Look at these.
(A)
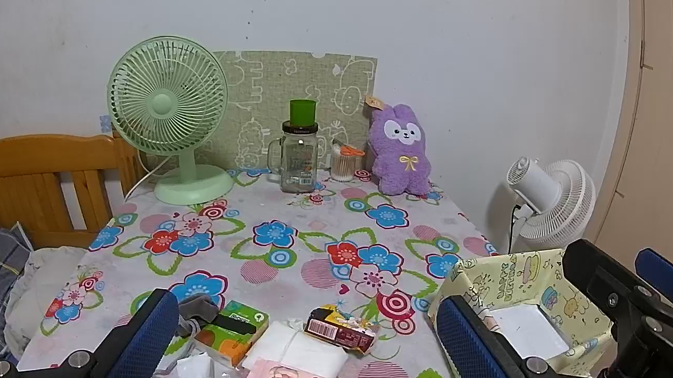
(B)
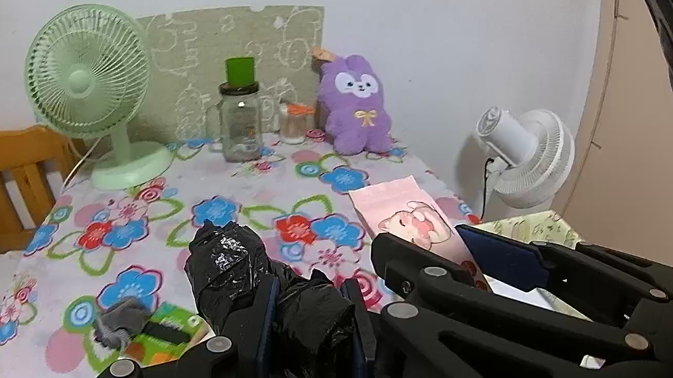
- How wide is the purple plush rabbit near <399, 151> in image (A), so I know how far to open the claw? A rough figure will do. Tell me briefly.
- 5 inches
